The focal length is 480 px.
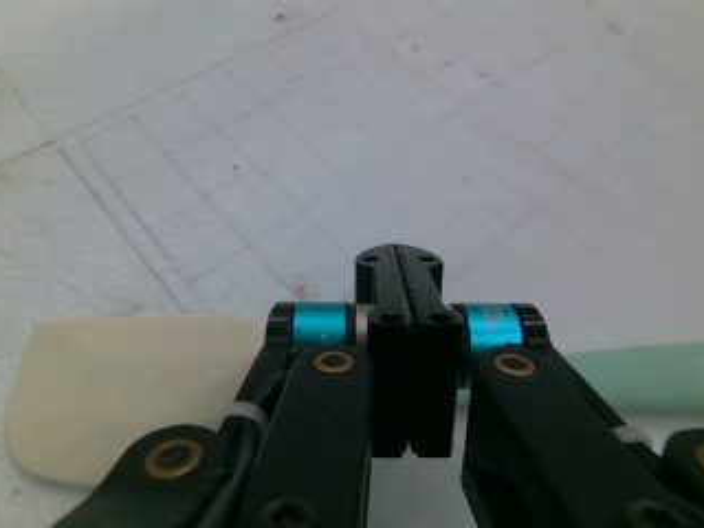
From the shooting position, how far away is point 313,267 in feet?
0.448

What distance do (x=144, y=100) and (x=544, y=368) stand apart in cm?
16.3

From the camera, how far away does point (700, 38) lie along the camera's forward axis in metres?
0.210

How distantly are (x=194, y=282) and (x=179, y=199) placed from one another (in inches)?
1.24

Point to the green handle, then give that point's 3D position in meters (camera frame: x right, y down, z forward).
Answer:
[676,375], at (0.074, 0.025, 0.108)

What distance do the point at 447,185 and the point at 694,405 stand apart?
0.289 ft

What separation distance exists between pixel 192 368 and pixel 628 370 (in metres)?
0.101

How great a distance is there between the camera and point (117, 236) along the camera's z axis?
13.9cm

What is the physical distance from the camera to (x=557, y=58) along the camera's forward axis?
19.7 centimetres

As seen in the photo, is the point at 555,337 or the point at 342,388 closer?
the point at 342,388

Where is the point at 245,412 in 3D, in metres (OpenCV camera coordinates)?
(-0.015, 0.020, 0.066)

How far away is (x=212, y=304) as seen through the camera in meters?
0.128

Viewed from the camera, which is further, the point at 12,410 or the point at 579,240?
the point at 579,240

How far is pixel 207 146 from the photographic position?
0.160 m

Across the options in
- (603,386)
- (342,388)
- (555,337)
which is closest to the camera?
(342,388)

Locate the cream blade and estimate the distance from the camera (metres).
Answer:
(117, 397), 0.114 metres

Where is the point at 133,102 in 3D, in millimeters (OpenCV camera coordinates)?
(-79, -58, 171)

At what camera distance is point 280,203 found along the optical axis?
0.488 ft

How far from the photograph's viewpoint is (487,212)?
0.150 metres
